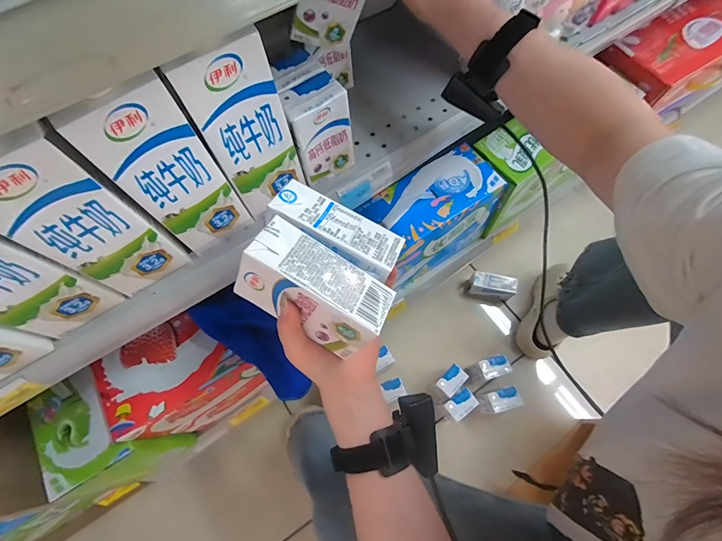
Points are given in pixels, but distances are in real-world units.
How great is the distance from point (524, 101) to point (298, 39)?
0.237m

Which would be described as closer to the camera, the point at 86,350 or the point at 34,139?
the point at 34,139

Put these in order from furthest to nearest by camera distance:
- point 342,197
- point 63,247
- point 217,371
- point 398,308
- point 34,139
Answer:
point 398,308
point 217,371
point 342,197
point 63,247
point 34,139

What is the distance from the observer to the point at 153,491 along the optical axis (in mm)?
765

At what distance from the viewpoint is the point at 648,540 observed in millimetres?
223

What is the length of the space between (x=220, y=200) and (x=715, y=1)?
1057 millimetres

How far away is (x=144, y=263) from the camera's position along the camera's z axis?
34.6 centimetres

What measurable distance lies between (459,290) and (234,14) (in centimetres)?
79.0

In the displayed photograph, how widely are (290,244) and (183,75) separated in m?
0.143

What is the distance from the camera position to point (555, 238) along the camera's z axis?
853 mm

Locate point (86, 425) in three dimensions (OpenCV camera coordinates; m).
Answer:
(-0.380, 0.214, 0.478)

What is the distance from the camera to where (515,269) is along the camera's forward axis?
38.18 inches

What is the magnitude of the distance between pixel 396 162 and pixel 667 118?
809 mm

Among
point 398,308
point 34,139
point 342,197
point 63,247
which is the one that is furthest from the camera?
point 398,308

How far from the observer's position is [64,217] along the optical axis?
0.871 feet

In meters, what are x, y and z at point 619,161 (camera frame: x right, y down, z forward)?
(0.225, -0.095, 0.300)

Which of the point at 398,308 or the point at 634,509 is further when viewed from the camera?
the point at 398,308

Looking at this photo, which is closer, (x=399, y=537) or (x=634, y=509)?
(x=634, y=509)

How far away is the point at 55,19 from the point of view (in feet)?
0.593

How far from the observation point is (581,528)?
26.6 centimetres

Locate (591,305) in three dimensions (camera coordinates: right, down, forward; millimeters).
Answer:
(438, 67, 656)

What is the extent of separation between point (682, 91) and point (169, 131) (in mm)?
1031

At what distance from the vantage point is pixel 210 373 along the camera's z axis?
47.3 centimetres
